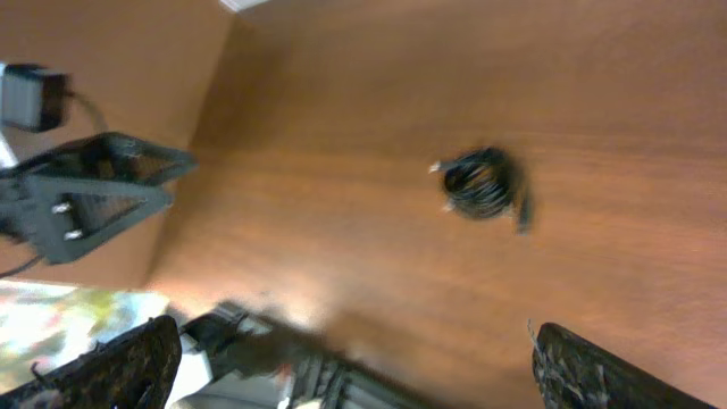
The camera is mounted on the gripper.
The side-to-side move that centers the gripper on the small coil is one hundred sixty-one millimetres right.
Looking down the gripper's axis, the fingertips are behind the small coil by three hundred seventy-five millimetres.
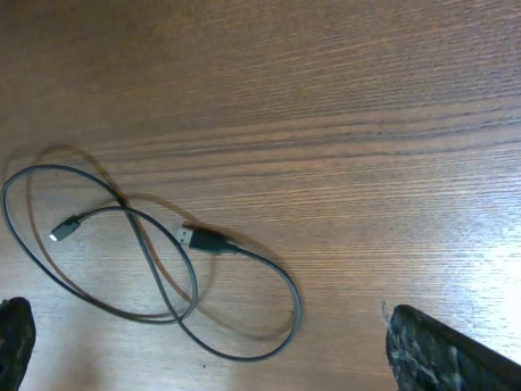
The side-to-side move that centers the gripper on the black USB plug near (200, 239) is eleven millimetres left.
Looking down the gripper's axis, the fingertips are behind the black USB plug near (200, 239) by one hundred seventy millimetres.
